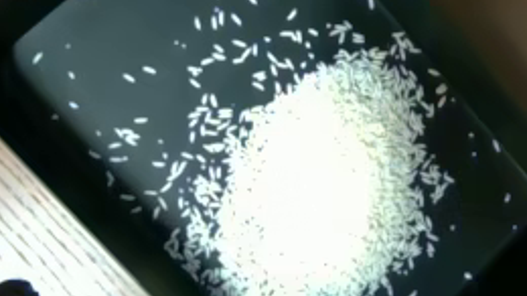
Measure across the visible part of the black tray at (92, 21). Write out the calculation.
Actual size ≈ 20.0 cm
Edges: (137, 277), (427, 2)
Size in pixels = √((427 − 137)² + (277 − 2)²) = 400 px
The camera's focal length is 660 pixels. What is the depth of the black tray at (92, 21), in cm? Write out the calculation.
Depth = focal length × actual size ÷ size in pixels = 660 × 20.0 ÷ 400 = 33.0 cm
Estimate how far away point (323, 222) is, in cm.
34.2
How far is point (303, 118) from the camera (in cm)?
34.1
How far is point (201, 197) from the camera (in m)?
0.332
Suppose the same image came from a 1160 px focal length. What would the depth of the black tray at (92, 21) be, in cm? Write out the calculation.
Depth = focal length × actual size ÷ size in pixels = 1160 × 20.0 ÷ 400 = 58.0 cm
